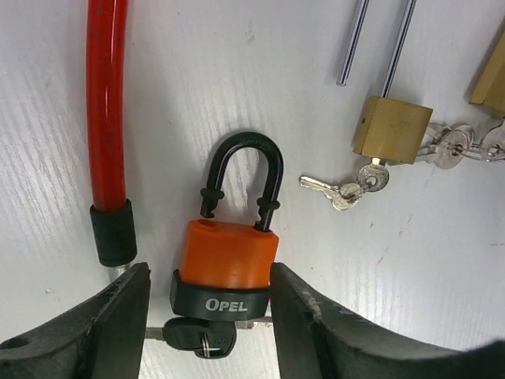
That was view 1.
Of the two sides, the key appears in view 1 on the right.
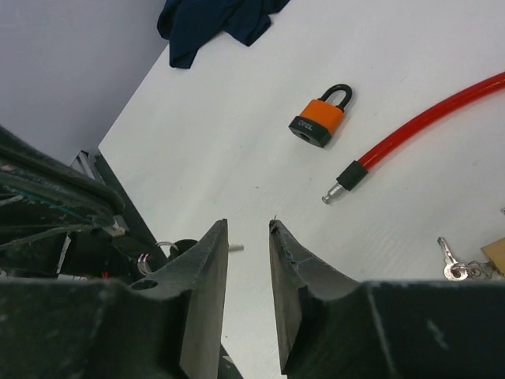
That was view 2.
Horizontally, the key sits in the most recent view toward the right.
